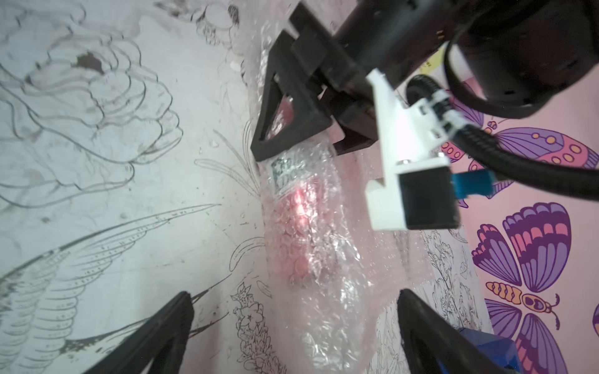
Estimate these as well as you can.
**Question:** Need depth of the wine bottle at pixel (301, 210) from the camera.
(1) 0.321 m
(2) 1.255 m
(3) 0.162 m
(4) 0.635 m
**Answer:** 3

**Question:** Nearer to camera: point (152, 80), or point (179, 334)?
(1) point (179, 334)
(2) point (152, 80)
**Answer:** 1

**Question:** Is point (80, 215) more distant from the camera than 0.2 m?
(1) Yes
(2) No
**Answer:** 2

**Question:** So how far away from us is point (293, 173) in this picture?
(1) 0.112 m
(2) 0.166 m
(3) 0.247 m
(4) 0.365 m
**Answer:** 2

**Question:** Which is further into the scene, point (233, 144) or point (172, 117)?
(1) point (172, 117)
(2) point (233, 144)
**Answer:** 2

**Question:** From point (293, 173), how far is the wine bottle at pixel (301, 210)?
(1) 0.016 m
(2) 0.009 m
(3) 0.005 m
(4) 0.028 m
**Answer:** 4

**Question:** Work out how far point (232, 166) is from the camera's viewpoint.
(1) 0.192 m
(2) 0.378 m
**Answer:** 1

